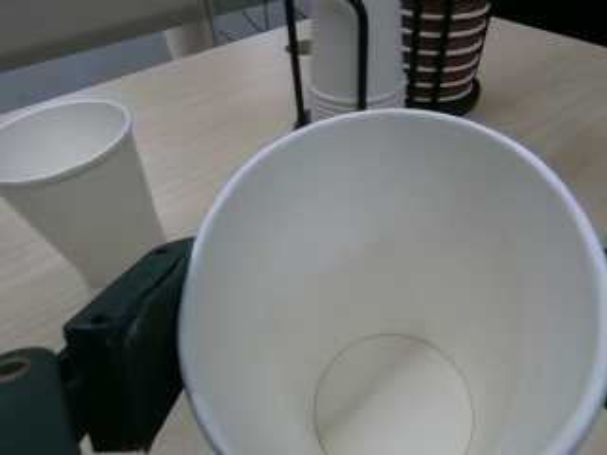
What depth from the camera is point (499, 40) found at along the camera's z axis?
0.47 metres

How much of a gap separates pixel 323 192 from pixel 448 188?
30 mm

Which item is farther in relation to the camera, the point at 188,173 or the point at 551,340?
the point at 188,173

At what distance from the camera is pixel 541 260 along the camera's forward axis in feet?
0.26

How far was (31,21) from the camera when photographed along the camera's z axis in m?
1.32

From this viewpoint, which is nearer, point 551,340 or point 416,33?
point 551,340

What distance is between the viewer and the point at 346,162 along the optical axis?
9.9 centimetres

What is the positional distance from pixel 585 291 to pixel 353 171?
55 millimetres

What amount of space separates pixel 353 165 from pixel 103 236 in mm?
179

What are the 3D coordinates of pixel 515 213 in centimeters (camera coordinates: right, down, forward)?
(4.5, -0.3, 8.3)

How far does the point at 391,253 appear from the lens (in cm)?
12.2

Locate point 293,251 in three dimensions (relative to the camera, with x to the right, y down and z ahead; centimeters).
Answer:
(-0.2, 0.6, 10.6)

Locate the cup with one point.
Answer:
(404,285)

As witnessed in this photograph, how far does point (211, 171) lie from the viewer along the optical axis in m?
0.34

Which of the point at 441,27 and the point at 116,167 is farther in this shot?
the point at 441,27

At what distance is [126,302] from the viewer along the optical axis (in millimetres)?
68

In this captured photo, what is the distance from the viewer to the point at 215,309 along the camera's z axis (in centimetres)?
8.4

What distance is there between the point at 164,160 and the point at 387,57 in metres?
0.20
